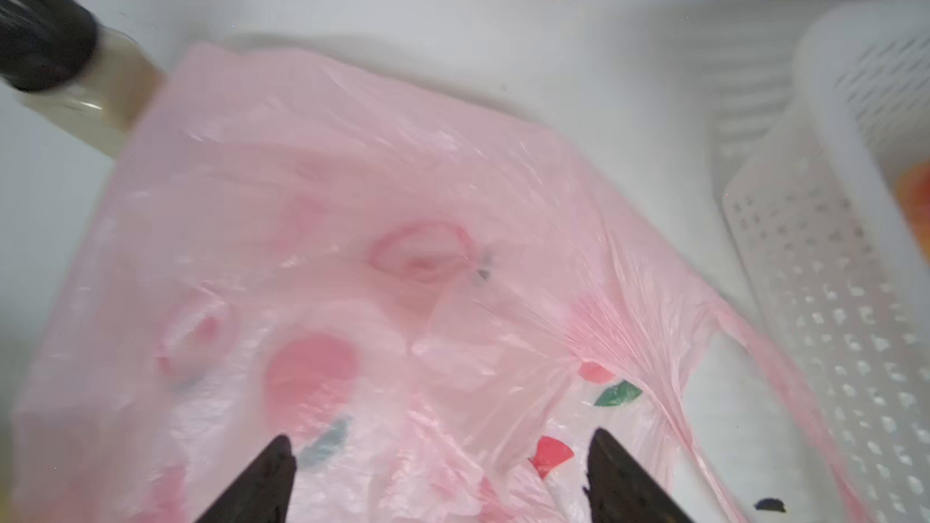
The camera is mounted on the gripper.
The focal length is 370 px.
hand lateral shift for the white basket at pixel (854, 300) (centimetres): 17.7 to the right
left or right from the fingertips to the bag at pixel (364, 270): left
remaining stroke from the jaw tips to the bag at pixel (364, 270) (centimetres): 13.6
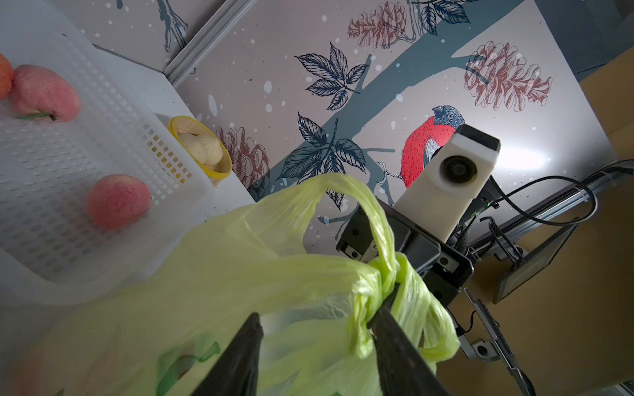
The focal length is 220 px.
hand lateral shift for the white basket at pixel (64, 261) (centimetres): 28.3 to the left
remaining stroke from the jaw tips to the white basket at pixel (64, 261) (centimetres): 12.9
